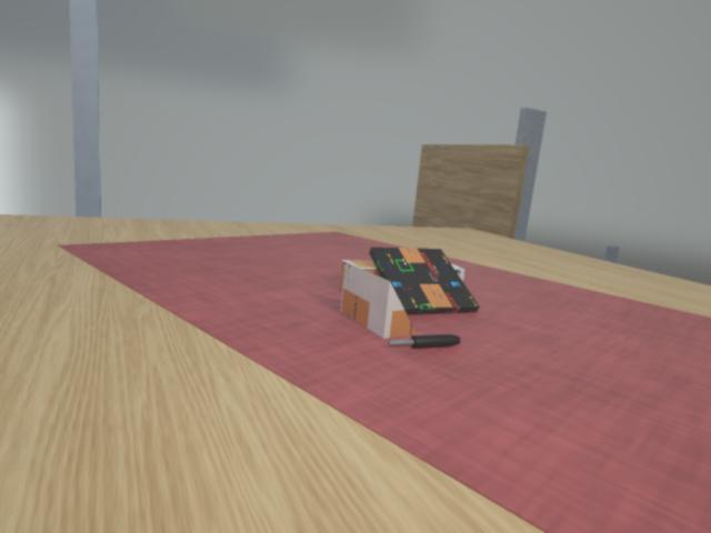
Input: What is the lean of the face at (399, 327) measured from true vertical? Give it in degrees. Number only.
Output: 0
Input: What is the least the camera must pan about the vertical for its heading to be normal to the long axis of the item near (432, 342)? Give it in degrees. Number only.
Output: 20
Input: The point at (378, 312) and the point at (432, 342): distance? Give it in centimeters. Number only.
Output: 4.5
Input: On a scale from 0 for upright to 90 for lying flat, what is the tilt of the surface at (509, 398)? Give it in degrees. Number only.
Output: 90
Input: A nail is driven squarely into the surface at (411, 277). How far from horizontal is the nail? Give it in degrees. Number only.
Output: 63
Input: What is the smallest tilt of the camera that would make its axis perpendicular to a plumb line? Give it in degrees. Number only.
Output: 12
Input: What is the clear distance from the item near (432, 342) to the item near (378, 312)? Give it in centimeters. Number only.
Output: 1.7
